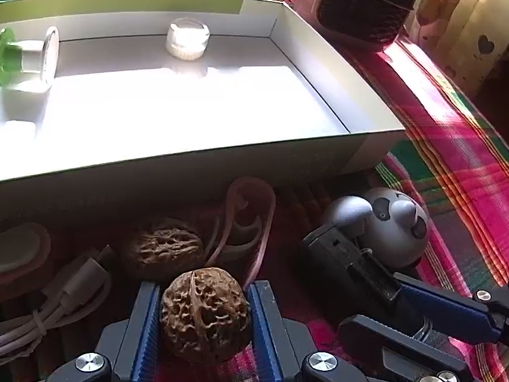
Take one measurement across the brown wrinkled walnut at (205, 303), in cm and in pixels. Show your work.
Physical size ≈ 3.0 cm
Endpoints: (205, 267), (205, 363)
Size in the image = 363 − 267 = 96 px
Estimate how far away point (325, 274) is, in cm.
13.3
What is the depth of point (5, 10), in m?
0.18
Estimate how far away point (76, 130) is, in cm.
17.0
